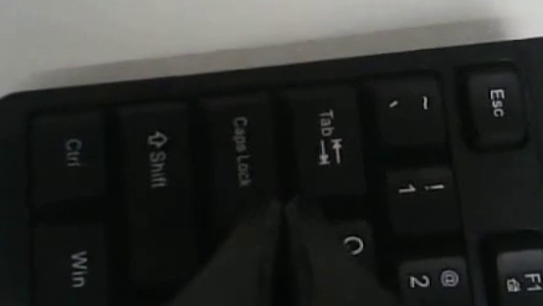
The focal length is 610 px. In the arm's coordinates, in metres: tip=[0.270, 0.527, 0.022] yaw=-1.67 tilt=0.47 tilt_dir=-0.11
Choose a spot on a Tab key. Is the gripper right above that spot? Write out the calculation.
Tab key: at (326, 142)
Going straight down, the gripper lands at: (278, 255)
Offset right in the image ≈ 0.009 m
Offset up in the image ≈ 0.026 m
Image right, in the arm's axes = (cos(yaw), sin(yaw)) = (cos(-1.67), sin(-1.67)) = (-0.099, -0.995)
Image up, in the arm's axes = (-sin(yaw), cos(yaw)) = (0.995, -0.099)
Move = offset right · image right + offset up · image up = 0.009 · (-0.099, -0.995) + 0.026 · (0.995, -0.099) = (0.025, -0.012) m
New position = tip + move = (0.270, 0.527) + (0.025, -0.012) = (0.295, 0.515) m
Distance to move = √(0.025² + (-0.012)²) = 0.028 m
Lined up (within 0.02 m)? 0.028 ≥ 0.02, so no
